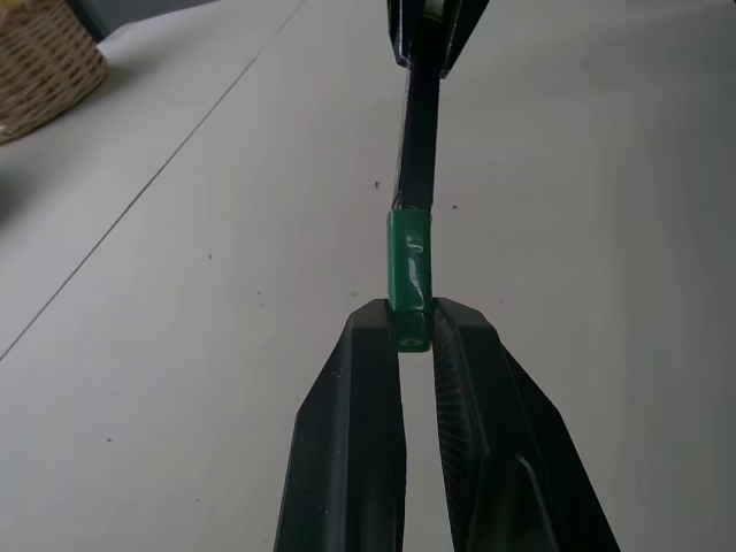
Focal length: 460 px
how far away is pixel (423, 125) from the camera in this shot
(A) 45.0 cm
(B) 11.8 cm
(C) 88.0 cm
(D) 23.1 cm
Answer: (B) 11.8 cm
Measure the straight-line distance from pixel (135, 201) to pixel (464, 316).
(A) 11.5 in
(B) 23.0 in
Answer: (A) 11.5 in
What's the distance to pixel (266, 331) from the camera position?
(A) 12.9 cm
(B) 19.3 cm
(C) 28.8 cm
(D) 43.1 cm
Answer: (B) 19.3 cm
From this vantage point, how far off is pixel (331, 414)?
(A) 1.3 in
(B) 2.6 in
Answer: (B) 2.6 in
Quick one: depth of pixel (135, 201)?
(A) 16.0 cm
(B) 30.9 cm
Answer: (B) 30.9 cm
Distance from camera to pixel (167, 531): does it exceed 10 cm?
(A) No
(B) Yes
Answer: (B) Yes
